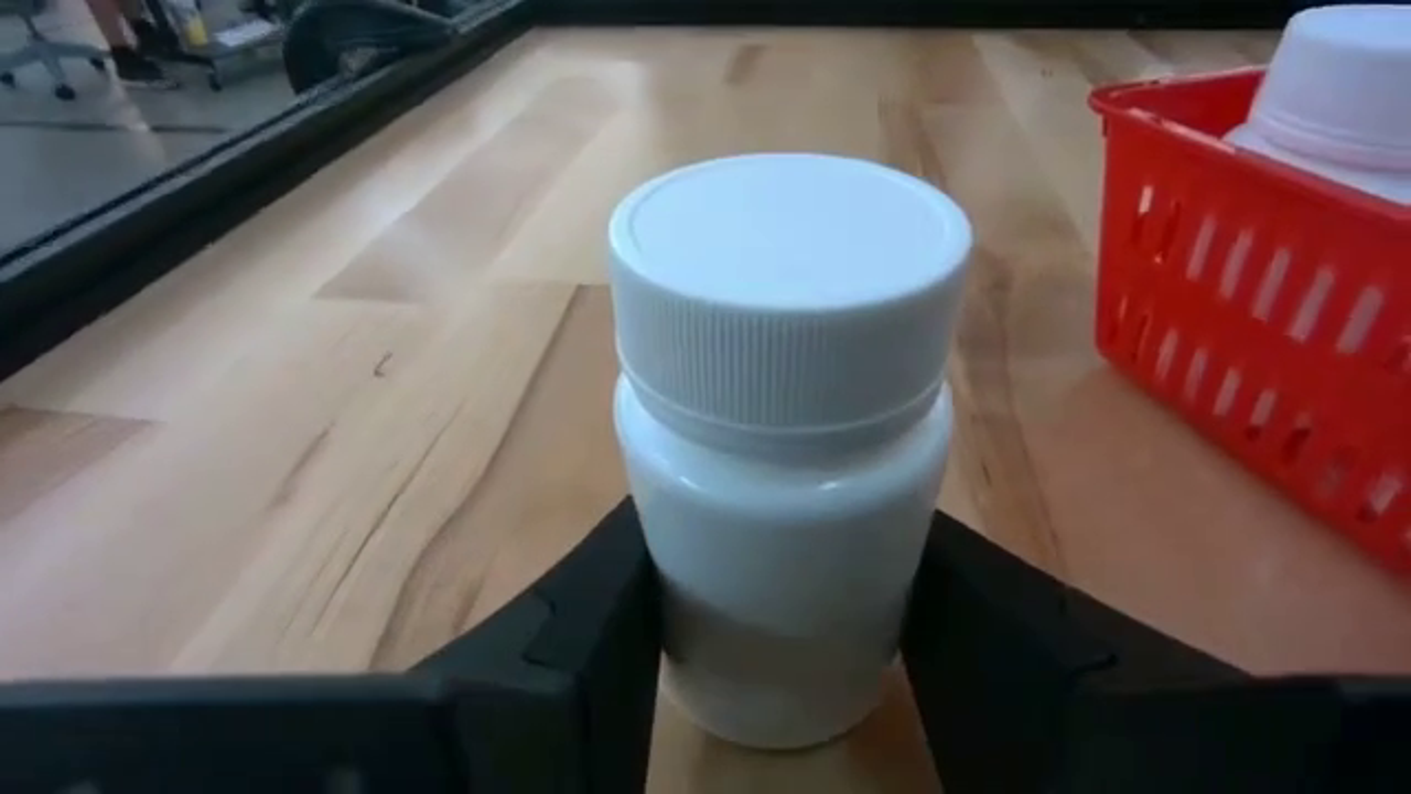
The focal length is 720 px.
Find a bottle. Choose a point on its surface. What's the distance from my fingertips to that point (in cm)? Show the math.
Where the fingertips would meet: pixel (778, 528), depth ≈ 11.0 cm
Bottle: pixel (790, 254), depth ≈ 6.2 cm
Ahead = object depth - fingertip depth = 6.2 - 11.0 = -4.8 cm
Right of the fingertips ≈ -0.3 cm
Down from the fingertips ≈ -3.2 cm
Distance = √(ahead² + right² + down²) = √((-4.8)² + (-0.3)² + (-3.2)²) = 5.8 cm
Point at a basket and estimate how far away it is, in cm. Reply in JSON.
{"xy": [1257, 254], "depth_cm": 11.8}
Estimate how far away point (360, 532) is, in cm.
13.2
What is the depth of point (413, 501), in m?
0.137
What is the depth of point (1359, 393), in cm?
11.0
